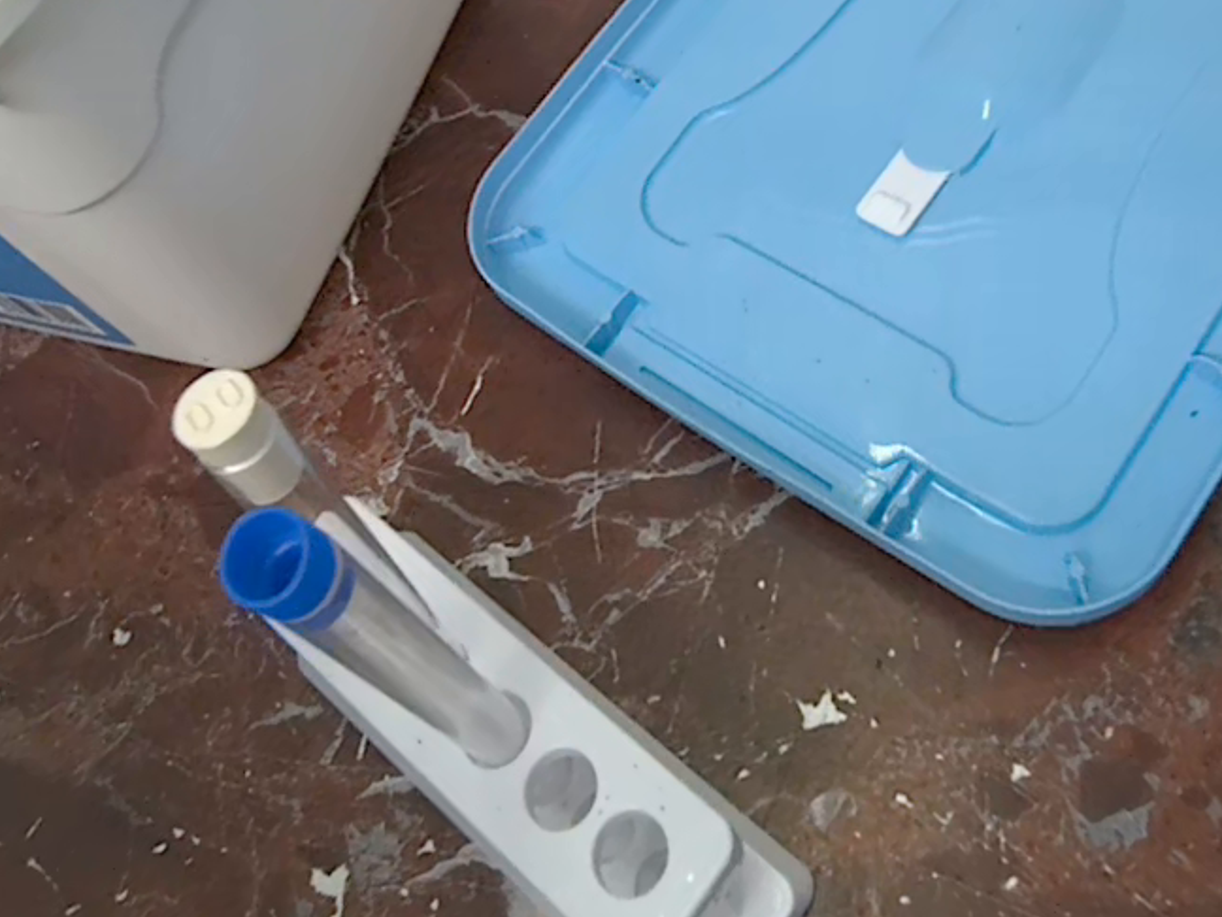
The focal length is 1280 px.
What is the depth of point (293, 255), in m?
0.418
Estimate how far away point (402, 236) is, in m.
0.450
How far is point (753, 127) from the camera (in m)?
0.431
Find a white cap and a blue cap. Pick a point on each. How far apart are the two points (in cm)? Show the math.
White cap: at (232, 427), depth ≈ 21.8 cm
Blue cap: at (281, 568), depth ≈ 20.3 cm
Difference across the image ≈ 2.4 cm
Depth difference = 21.8 − 20.3 = 1.5 cm
Straight-line distance = √(difference across the image² + depth difference²) = √(2.4² + 1.5²) = 2.8 cm
